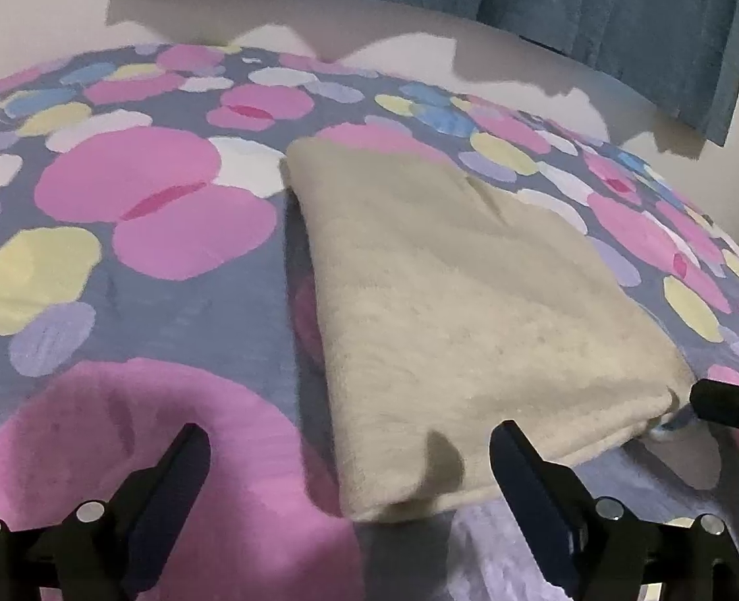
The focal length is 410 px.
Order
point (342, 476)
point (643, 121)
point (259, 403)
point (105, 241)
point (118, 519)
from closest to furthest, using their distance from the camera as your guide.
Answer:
1. point (118, 519)
2. point (342, 476)
3. point (259, 403)
4. point (105, 241)
5. point (643, 121)

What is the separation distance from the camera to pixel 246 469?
0.430ft

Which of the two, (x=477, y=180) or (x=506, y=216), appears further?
(x=477, y=180)

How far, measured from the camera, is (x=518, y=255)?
0.23 metres

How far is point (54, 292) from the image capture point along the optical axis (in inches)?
6.70

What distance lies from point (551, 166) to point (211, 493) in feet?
1.93

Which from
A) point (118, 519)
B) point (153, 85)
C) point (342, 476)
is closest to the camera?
point (118, 519)

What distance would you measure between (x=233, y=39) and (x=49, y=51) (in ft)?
1.33

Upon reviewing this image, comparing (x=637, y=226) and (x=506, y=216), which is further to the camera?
(x=637, y=226)

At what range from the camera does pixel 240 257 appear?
0.23 metres

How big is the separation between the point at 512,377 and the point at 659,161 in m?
1.30

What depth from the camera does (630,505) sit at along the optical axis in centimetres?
14.8

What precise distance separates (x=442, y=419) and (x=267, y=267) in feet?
0.46

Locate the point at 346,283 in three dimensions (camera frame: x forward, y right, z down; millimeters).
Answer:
(163, -9, -7)

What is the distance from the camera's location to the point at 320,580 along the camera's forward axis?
0.11 metres

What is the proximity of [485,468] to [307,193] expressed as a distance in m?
0.17

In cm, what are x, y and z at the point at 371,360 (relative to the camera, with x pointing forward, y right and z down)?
(14.2, 0.1, 2.1)

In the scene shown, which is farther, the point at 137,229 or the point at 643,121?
the point at 643,121

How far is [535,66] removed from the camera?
76.4 cm

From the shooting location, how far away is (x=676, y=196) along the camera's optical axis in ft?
2.35

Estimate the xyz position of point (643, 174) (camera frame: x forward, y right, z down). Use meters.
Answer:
(0.748, 0.639, -0.297)

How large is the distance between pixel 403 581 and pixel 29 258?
0.26 meters

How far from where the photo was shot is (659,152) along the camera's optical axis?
0.97 meters
